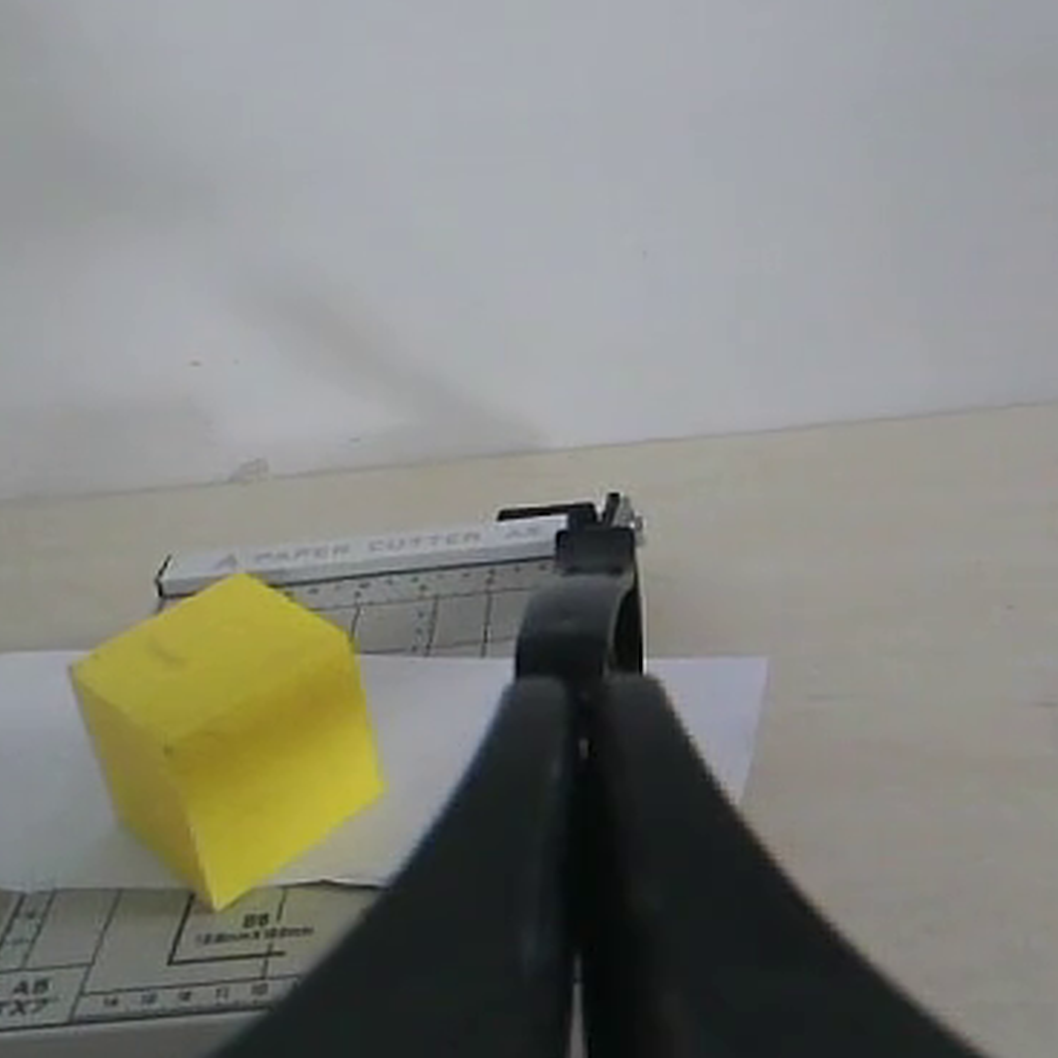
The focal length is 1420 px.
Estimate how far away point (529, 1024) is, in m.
0.071
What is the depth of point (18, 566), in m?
0.683
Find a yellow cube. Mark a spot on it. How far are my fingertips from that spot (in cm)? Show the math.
Where the fingertips would meet: pixel (582, 784), depth ≈ 12.1 cm
Yellow cube: pixel (229, 719), depth ≈ 40.3 cm
Forward = object depth - fingertip depth = 40.3 - 12.1 = 28.2 cm
Right of the fingertips ≈ -10.0 cm
Down from the fingertips ≈ 6.2 cm
Total distance = √(forward² + right² + down²) = √(28.2² + (-10.0)² + 6.2²) = 30.6 cm
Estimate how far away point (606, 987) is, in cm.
9.4
